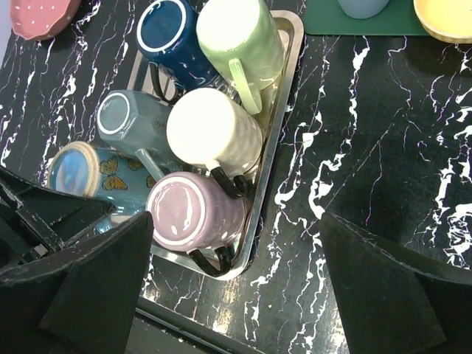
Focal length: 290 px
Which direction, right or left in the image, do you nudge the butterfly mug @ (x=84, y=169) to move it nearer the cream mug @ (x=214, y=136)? Right
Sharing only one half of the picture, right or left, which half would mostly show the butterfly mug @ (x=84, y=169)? Left
